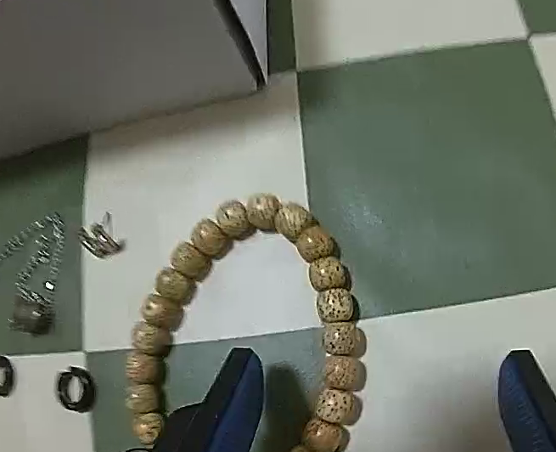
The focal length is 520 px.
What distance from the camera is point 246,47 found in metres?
0.138

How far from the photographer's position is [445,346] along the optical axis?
4.77 inches

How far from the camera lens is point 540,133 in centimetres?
13.0

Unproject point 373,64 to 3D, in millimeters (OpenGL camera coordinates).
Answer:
(27, 48, -150)

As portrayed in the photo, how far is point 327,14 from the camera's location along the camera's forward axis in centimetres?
16.0

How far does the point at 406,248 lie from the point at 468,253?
16 millimetres

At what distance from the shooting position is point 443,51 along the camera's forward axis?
5.72 inches

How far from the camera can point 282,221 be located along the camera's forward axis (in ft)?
0.451

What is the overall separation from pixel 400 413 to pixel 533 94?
0.314ft

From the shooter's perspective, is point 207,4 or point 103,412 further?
point 103,412

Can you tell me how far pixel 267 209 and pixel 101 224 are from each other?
0.184 ft

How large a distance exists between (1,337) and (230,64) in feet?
0.381

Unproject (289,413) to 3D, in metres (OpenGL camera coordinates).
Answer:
(0.002, -0.047, -0.126)

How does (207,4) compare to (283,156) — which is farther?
(283,156)

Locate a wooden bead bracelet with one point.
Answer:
[249,330]

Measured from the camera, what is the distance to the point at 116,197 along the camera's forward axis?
15.9 centimetres

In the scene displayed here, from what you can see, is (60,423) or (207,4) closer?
(207,4)

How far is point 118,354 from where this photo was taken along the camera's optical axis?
0.472ft
